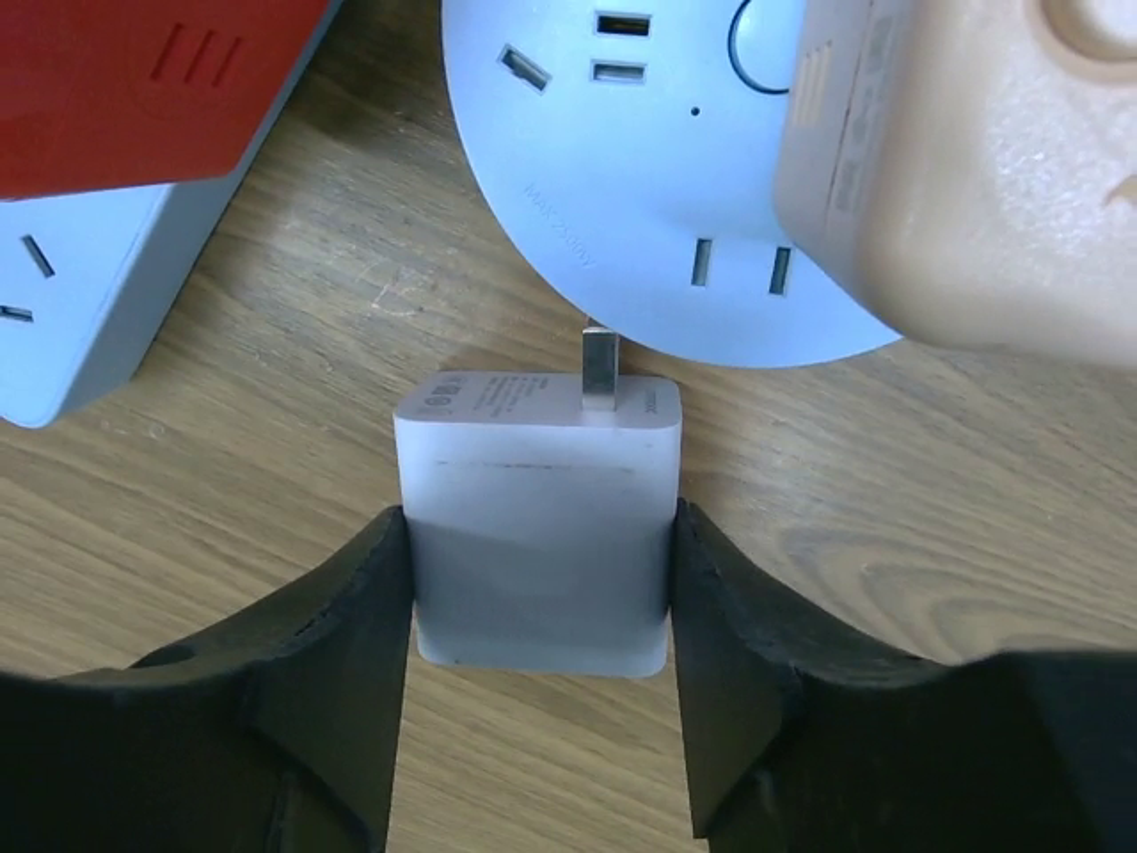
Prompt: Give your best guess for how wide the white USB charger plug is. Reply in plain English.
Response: Width-wise, the white USB charger plug comes in at 5.2 centimetres.

